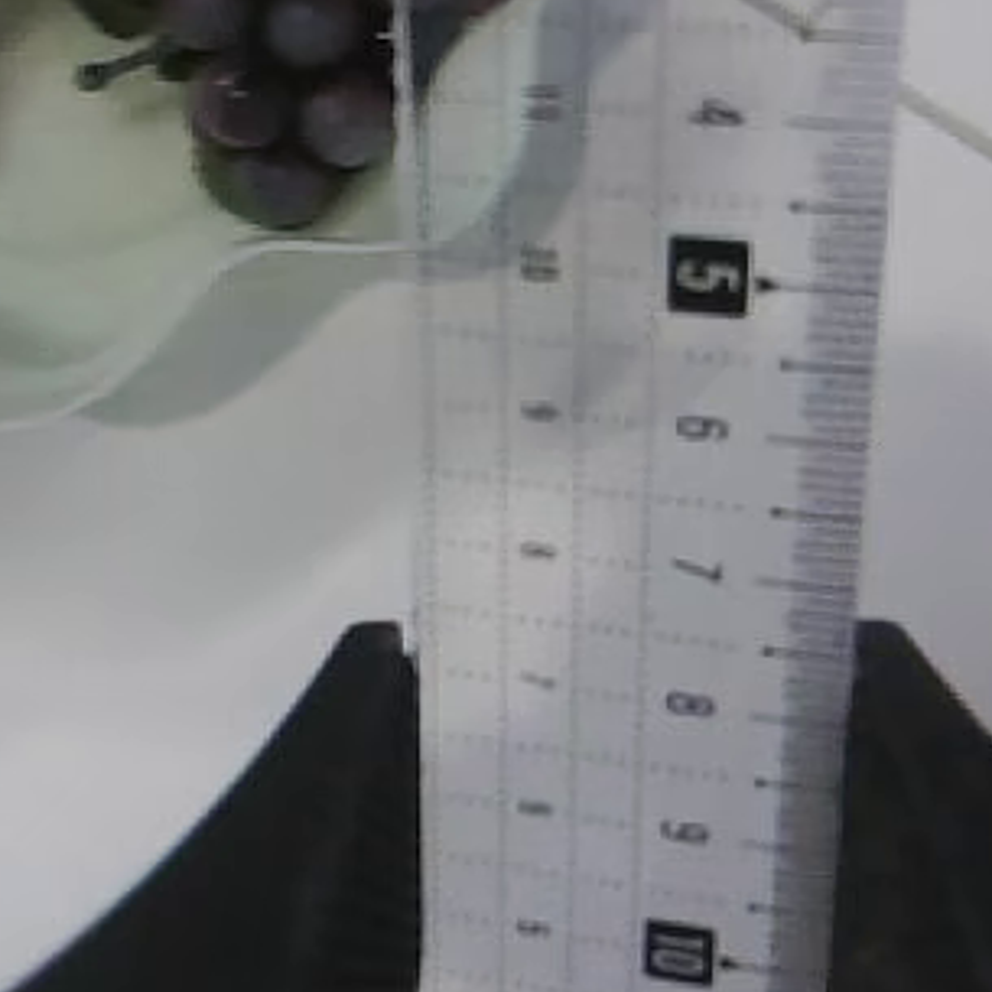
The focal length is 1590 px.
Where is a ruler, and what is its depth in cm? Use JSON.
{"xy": [648, 339], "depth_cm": 10.1}
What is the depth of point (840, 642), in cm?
10.6
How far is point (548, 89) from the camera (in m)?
0.098
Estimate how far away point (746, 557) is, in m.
0.105
